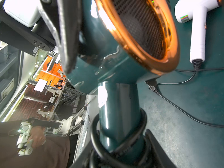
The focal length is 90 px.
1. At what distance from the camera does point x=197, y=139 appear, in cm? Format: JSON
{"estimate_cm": 20.5}
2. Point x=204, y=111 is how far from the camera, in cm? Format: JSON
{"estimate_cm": 21.0}
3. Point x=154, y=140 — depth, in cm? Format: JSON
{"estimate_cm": 7.8}
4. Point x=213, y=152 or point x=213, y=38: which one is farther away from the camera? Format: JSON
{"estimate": "point x=213, y=38"}
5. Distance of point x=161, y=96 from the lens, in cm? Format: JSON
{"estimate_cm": 31.3}
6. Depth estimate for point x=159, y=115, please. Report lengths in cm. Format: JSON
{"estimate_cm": 30.0}
